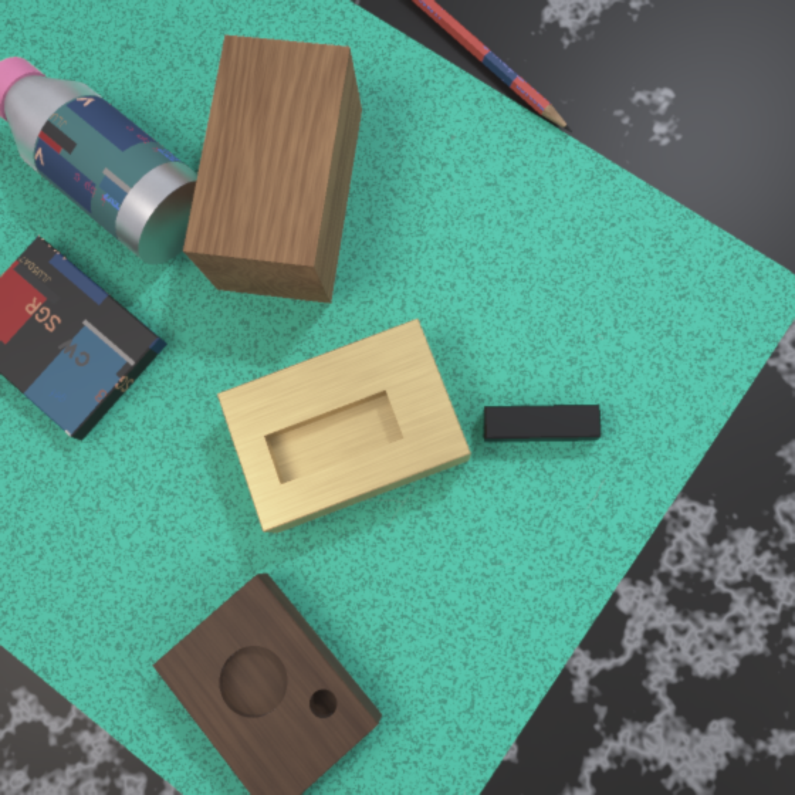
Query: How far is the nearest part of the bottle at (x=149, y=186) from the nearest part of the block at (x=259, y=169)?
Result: 0.004 m
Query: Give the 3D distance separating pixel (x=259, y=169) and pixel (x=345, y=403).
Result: 0.110 m
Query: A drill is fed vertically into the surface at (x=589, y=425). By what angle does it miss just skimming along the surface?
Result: 90 degrees
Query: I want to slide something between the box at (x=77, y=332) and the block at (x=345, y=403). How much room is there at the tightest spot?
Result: 0.046 m
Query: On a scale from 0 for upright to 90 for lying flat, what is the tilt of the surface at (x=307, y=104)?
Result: 90 degrees
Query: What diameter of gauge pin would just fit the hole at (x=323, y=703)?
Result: 0.012 m
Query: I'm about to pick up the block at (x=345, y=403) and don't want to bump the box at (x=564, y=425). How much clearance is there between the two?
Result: 0.010 m
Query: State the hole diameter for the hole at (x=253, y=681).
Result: 0.030 m
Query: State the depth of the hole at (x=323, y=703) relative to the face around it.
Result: 0.012 m
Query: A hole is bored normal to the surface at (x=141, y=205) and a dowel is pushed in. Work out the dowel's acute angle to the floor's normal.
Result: 15 degrees
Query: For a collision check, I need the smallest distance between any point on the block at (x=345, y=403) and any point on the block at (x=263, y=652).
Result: 0.019 m
